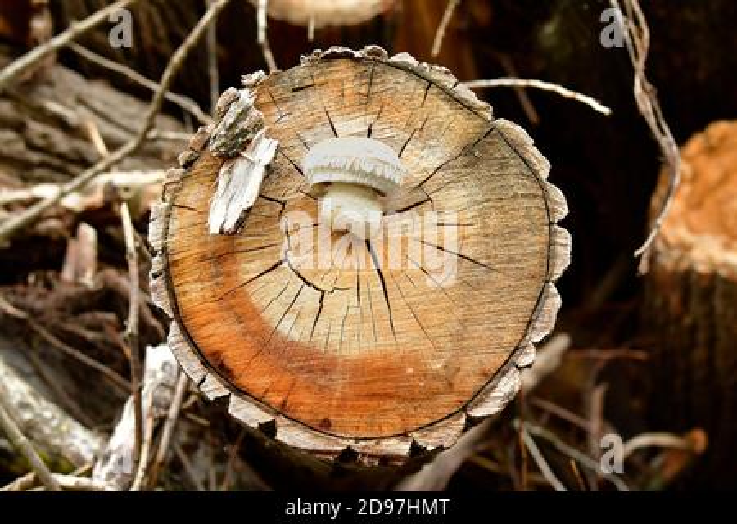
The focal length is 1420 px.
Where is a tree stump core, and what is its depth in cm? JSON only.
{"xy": [370, 293], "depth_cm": 81.8}
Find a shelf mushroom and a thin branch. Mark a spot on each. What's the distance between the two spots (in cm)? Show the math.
Shelf mushroom: pixel (352, 182), depth ≈ 81.2 cm
Thin branch: pixel (133, 320), depth ≈ 97.4 cm
Offset across the image ≈ 17.5 cm
Depth offset = 97.4 − 81.2 = 16.2 cm
Total distance = √(offset across the image² + depth offset²) = √(17.5² + 16.2²) = 23.8 cm
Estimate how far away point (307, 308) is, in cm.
81.6
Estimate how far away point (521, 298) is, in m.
0.818
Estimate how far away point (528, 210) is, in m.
0.828
